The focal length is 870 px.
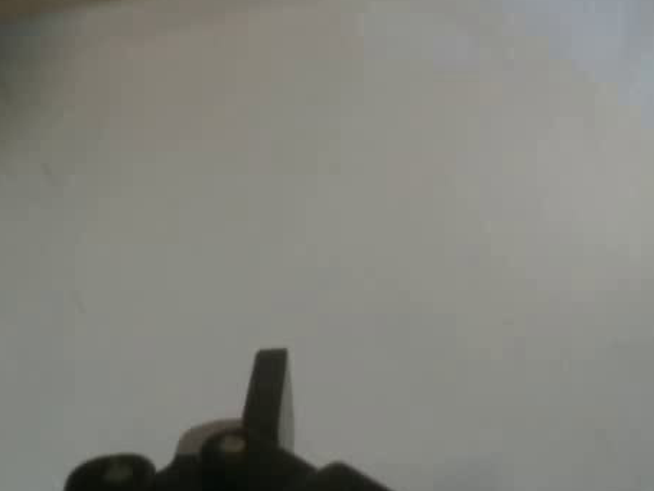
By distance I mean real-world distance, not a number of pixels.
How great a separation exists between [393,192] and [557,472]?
120 millimetres

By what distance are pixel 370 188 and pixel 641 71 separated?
0.12 meters

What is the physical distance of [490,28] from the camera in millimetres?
363

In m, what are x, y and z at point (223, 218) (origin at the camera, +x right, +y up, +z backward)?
(-0.042, 0.011, -0.351)

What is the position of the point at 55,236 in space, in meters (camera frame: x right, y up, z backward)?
(-0.110, 0.004, -0.355)

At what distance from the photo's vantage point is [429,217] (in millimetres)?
343

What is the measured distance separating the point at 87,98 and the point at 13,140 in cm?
3.5

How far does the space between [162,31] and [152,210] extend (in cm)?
8.0

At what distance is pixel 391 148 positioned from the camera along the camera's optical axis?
353mm

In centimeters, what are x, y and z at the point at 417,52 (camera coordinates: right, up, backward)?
(3.8, 8.1, -36.3)

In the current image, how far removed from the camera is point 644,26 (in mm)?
358

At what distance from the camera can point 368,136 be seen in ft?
1.16

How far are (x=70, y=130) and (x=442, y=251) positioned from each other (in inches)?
6.42

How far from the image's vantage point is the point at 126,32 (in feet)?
1.23

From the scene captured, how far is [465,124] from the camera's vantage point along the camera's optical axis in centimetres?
35.3

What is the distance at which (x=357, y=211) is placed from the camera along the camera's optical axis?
34.7cm

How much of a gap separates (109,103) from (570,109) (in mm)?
191

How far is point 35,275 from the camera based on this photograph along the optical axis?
13.82 inches
